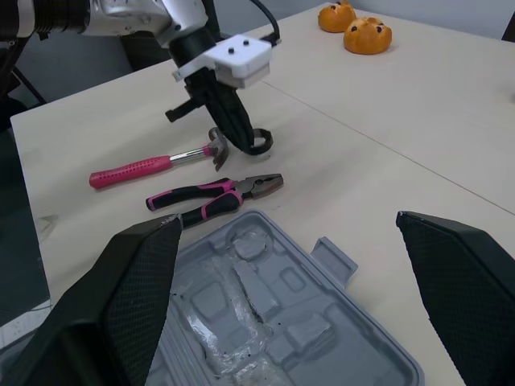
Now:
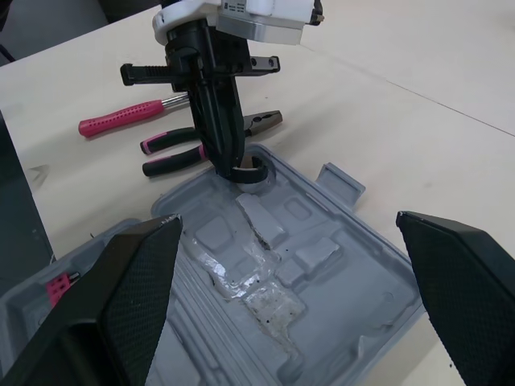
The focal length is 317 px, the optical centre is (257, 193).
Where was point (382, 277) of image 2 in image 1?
[372, 360]
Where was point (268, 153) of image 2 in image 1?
[266, 220]
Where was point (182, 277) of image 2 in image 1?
[175, 348]
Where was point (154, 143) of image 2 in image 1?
[159, 200]
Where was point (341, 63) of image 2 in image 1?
[343, 127]
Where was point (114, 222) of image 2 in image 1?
hidden
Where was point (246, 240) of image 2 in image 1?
[241, 309]
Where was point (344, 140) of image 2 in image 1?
[342, 206]
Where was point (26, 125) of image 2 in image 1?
[40, 172]
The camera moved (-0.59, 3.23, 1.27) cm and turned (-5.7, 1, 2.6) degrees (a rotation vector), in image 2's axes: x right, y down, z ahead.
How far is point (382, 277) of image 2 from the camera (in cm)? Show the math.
In image 1: (372, 360)
Lens distortion: small
With the camera's turn undone = (372, 360) rotated by (5.7, -1, -2.6) degrees = (367, 316)
Parallax in y = 316 - 277 = 39 px
Pixels from centre = 316 - 193 = 123 px
Depth = (focal length · move down - pixels from centre · move ahead) / parallax = (317 · 3.23 - 123 · 1.27) / 39 = (1023.91 - 156.21) / 39 = 867.7 / 39 = 22.2 cm
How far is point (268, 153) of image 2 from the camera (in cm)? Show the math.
In image 1: (266, 220)
Lens distortion: small
With the camera's turn undone = (266, 220) rotated by (5.7, -1, -2.6) degrees = (261, 188)
Parallax in y = 188 - 153 = 35 px
Pixels from centre = 188 - 193 = -5 px
Depth = (focal length · move down - pixels from centre · move ahead) / parallax = (317 · 3.23 - (-5) · 1.27) / 35 = (1023.91 - (-6.35)) / 35 = 1030.26 / 35 = 29.4 cm
